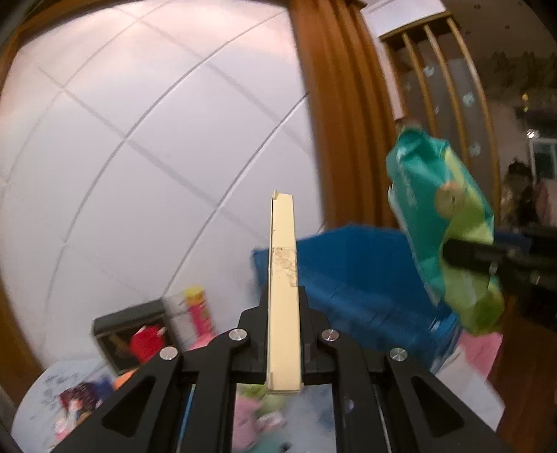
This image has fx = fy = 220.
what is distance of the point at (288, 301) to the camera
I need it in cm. 7.5 centimetres
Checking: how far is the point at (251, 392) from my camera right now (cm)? 37.2 centimetres
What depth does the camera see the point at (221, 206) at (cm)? 76.7 centimetres
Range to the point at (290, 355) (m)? 0.061 metres
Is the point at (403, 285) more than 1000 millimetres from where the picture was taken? no
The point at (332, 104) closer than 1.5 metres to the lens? yes
